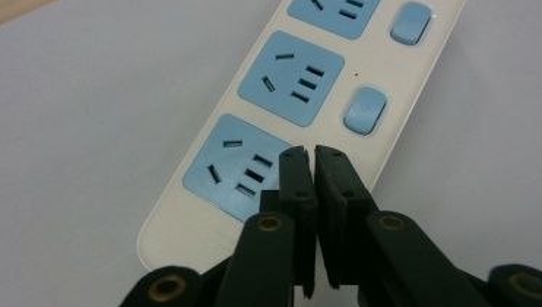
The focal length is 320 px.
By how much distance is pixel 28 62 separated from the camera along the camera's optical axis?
0.638 ft

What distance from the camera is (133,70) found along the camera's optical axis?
0.589 feet

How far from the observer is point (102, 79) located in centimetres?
18.2

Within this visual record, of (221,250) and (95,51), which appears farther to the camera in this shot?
(95,51)

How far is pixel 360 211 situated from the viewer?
72mm

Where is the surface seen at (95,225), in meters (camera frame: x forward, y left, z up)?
(0.159, 0.086, -0.036)

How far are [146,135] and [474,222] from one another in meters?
0.16

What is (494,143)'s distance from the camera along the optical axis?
5.35 inches

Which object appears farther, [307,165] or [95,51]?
[95,51]

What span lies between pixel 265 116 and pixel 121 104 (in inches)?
3.68

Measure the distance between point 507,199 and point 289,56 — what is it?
11.0 centimetres

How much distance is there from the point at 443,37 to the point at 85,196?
0.594ft

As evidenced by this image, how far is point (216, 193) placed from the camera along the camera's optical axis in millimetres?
121

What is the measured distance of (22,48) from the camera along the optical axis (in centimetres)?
19.8

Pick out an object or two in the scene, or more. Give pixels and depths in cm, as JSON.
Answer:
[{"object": "power strip", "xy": [307, 98], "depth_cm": 12.4}]

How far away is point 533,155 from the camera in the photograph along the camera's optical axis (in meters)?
0.13

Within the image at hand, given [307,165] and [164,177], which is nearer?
[307,165]

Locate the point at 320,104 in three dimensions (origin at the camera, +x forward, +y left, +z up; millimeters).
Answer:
(122, -19, 19)
